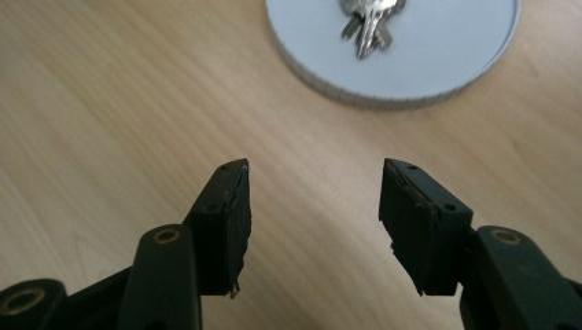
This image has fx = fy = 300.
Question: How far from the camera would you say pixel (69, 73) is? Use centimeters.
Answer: It's about 21.4cm away.

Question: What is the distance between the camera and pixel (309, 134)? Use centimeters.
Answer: It's roughly 19.3cm from the lens.

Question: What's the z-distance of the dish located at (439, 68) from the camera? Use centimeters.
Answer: I'd estimate 18.7cm.

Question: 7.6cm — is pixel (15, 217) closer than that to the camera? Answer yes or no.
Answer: No.

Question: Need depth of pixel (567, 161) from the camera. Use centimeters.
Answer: Maybe 18.1cm.

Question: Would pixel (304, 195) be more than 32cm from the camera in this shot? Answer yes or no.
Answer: No.

